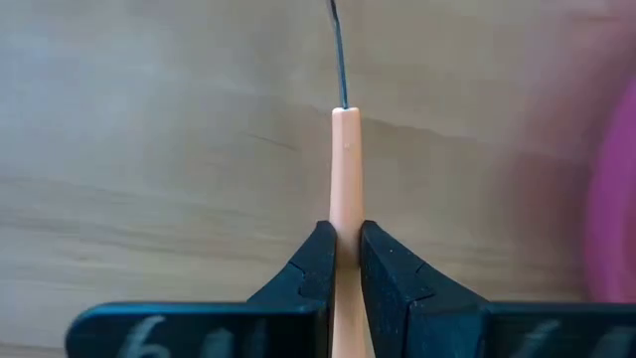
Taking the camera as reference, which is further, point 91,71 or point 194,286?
point 194,286

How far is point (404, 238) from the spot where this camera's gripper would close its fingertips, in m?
0.043

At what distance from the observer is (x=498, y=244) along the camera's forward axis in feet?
0.486

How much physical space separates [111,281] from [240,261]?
5.5 cm

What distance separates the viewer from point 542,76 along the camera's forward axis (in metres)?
0.128

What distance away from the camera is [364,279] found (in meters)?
0.089

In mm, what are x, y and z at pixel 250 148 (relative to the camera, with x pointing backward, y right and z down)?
(-125, -27, -13)

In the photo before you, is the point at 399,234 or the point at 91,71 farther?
the point at 399,234

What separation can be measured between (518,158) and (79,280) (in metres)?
0.193

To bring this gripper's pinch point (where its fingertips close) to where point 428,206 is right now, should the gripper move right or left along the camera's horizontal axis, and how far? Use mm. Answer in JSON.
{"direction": "right", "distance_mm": 37}

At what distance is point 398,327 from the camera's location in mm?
64

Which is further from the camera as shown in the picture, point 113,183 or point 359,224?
point 113,183

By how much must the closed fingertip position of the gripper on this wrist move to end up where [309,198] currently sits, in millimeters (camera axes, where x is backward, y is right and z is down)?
(-24, -15, -12)

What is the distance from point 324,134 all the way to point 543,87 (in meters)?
0.091

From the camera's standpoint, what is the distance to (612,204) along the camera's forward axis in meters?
0.108

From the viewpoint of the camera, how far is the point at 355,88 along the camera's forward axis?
0.123 metres

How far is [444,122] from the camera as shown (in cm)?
13.0

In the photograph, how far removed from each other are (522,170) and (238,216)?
12.3cm

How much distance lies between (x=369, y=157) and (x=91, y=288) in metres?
0.129

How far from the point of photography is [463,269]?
150mm

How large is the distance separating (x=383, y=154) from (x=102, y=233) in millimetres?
118

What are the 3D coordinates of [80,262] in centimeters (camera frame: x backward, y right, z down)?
(-13.2, -9.9, 3.3)

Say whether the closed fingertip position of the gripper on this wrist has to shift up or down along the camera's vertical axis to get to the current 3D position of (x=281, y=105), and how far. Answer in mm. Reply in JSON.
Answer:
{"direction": "up", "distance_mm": 48}

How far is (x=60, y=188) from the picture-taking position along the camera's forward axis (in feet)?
0.402

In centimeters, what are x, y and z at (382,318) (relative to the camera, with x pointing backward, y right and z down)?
(-7.4, 1.4, 3.2)
